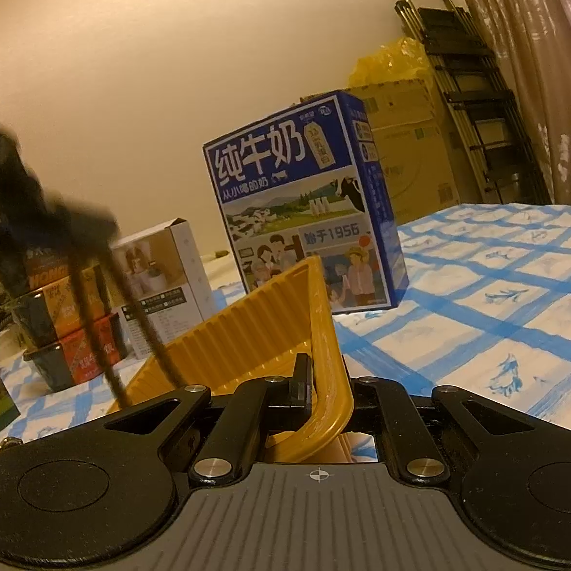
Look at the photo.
### 10 centimeters wide hole, the blue milk carton at (305, 213) pass or not
Return a boolean.
False

### Which is the more faraway one, the counter at (562, 309) or the white box at (164, 280)?
white box

### dist the tray at (271, 324) to the white box at (164, 280) (centimeters)? Round it. Leave out the unit.
25

### Compare the depth of the blue milk carton at (305, 213) and the tray at (271, 324). Which is farther?
blue milk carton

